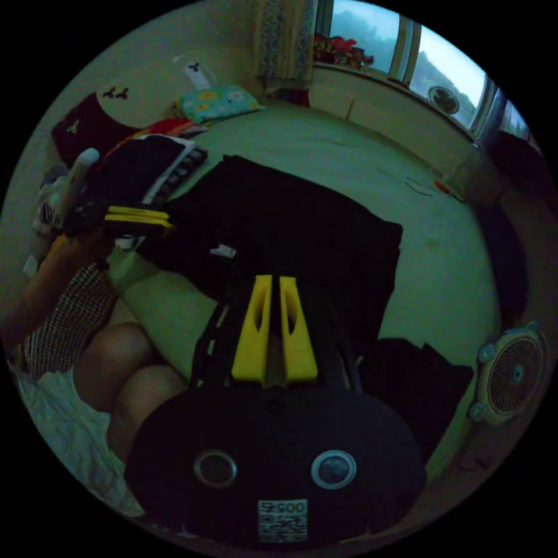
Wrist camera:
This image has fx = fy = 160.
depth reading for the spot at pixel (228, 217) = 39.3 cm
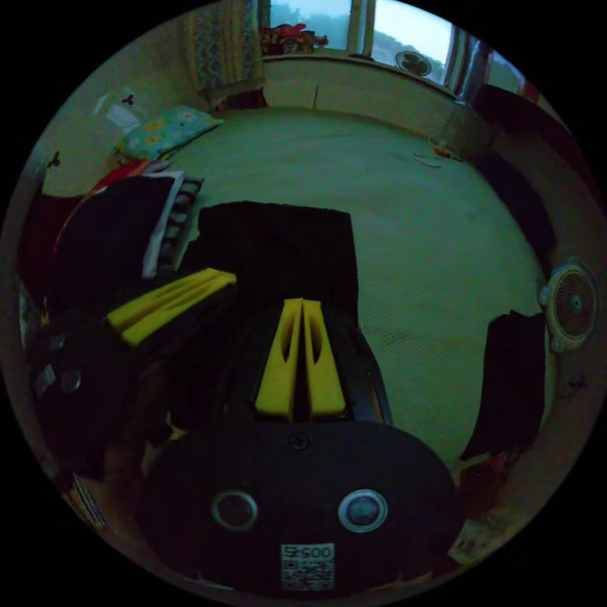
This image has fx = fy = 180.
depth reading for the spot at pixel (303, 184) = 41.6 cm
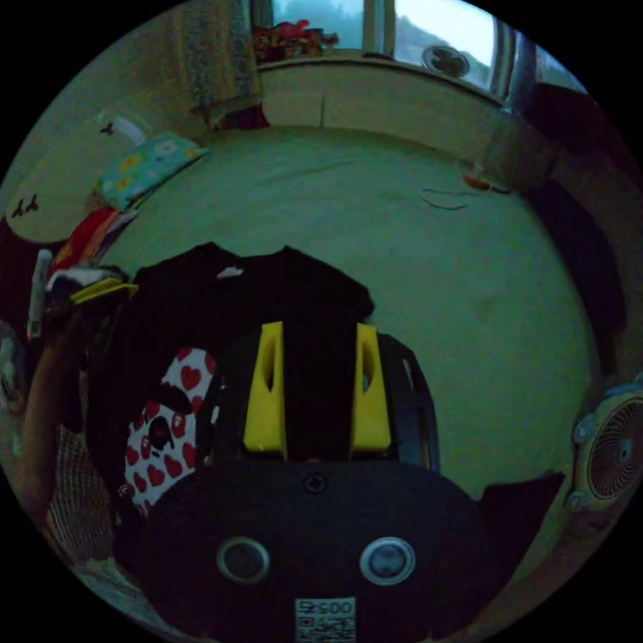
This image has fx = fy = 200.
depth reading for the spot at pixel (290, 297) = 35.7 cm
